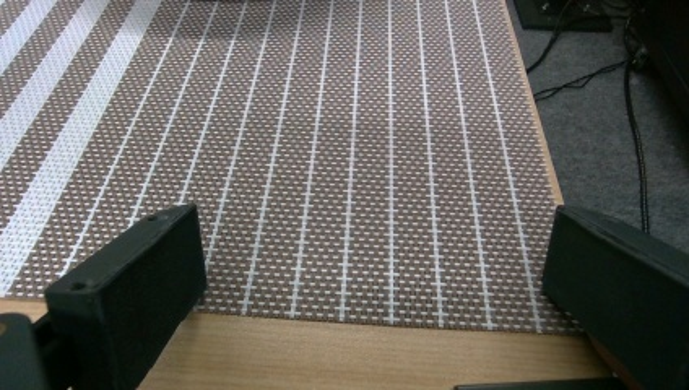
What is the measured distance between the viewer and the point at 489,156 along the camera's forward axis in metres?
0.118

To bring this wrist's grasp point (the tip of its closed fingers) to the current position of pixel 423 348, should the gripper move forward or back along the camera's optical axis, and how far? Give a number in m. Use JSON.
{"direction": "back", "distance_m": 0.024}

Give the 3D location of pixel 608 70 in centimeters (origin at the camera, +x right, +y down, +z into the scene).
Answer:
(82.2, -38.5, 108.7)

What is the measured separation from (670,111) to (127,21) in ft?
4.434

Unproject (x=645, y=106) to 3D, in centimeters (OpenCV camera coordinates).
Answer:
(87.6, -25.6, 101.6)

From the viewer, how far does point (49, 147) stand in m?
0.117

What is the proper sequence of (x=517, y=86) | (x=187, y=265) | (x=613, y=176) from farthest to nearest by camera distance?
(x=613, y=176) > (x=517, y=86) > (x=187, y=265)

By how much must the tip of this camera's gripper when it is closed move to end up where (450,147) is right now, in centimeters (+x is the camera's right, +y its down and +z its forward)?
(2.7, -2.3, 0.7)

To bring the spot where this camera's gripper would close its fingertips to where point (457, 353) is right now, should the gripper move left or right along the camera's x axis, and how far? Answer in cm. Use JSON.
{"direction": "right", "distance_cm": 2.0}

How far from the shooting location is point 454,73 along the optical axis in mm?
136

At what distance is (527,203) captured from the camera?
109mm

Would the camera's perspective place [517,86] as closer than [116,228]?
No

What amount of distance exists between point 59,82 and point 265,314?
0.394 ft

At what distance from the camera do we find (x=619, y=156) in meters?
0.929

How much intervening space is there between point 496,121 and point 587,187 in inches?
36.93

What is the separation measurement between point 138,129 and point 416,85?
0.101 m

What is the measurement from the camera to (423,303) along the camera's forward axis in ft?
0.309

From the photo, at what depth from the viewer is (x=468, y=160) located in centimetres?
11.7

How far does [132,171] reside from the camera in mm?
113

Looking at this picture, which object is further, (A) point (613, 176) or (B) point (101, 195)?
(A) point (613, 176)

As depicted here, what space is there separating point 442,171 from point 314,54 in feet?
0.231

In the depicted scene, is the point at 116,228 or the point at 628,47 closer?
the point at 116,228

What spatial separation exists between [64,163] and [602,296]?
0.498ft

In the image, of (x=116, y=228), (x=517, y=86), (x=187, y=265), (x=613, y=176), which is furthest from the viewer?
(x=613, y=176)

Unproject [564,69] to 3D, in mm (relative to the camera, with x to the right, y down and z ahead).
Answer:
(685, -390, 1088)

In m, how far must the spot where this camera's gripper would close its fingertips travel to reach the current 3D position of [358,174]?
0.014

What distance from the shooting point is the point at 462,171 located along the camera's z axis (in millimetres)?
115
